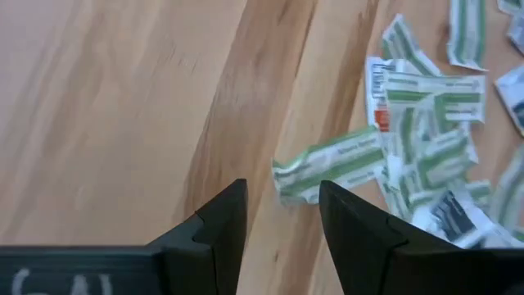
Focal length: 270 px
Is the x-value of the white packet @ (510, 82) larger than that of the green-striped packet @ (341, 161) in the image? Yes.
If the gripper moved left, as seen from its wrist camera, would that carry it toward the white packet @ (510, 82)? No.
Trimming the picture strip by strip from its bottom, does the white packet @ (510, 82) survive longer than the green-striped packet @ (341, 161)? Yes.
